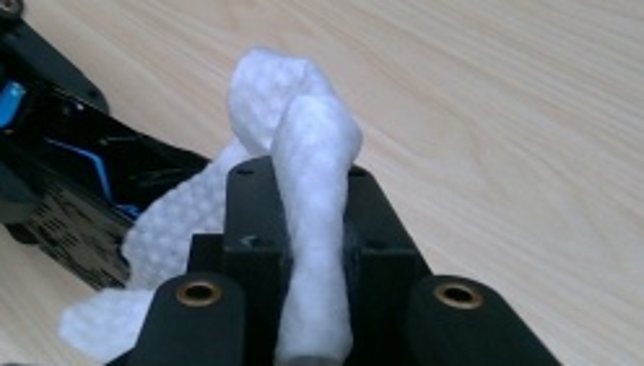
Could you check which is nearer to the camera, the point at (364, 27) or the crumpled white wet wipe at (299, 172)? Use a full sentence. Of the point at (364, 27) and the crumpled white wet wipe at (299, 172), the lower depth value goes to the crumpled white wet wipe at (299, 172).
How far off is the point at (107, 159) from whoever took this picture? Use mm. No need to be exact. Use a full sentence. From the lens, the point at (107, 159) is about 140 mm away.
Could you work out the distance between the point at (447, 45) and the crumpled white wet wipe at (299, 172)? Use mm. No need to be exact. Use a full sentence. Taking depth into account, the point at (447, 45) and the crumpled white wet wipe at (299, 172) are 193 mm apart.
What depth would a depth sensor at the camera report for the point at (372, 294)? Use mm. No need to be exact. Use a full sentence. The point at (372, 294) appears at a camera distance of 78 mm.
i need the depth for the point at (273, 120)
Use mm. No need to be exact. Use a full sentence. The photo places the point at (273, 120) at a depth of 117 mm.
